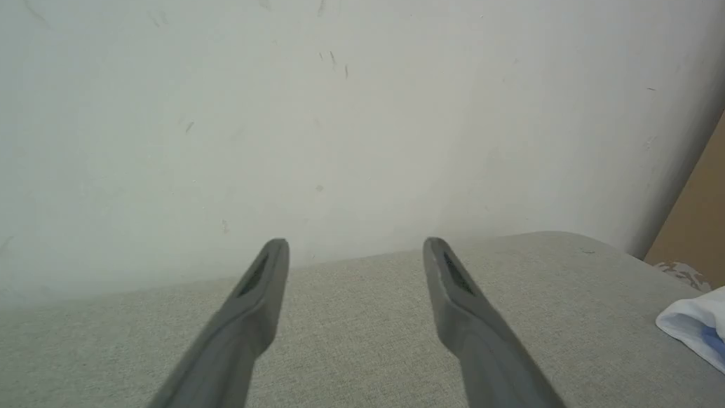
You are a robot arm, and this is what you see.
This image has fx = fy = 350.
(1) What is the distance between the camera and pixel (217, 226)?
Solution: 46.2 centimetres
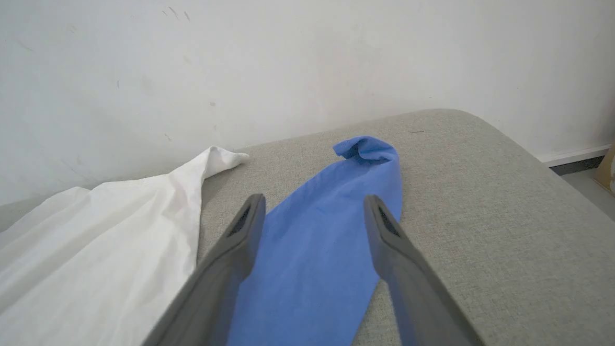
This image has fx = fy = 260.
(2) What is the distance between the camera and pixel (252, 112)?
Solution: 55.1 centimetres
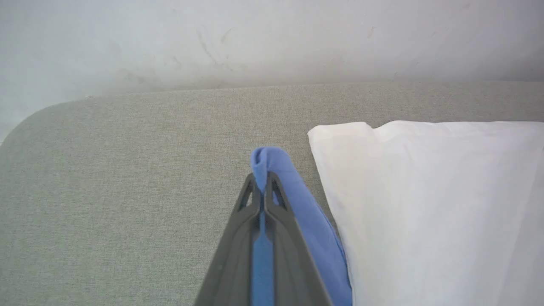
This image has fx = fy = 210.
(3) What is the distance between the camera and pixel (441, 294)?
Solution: 18.0 centimetres
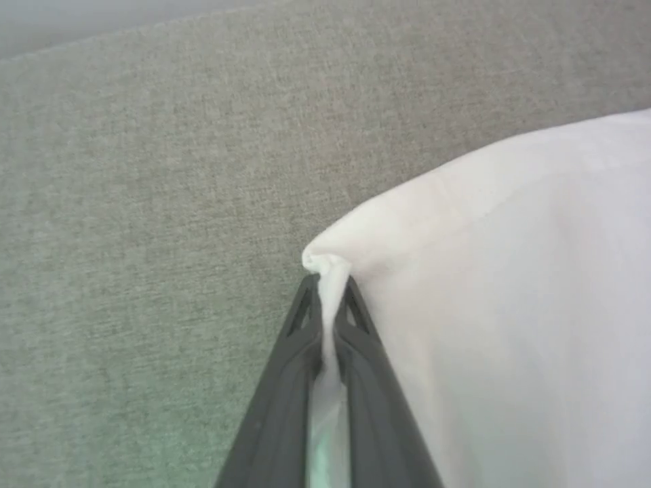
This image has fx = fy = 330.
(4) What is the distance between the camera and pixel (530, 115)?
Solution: 13.3 centimetres
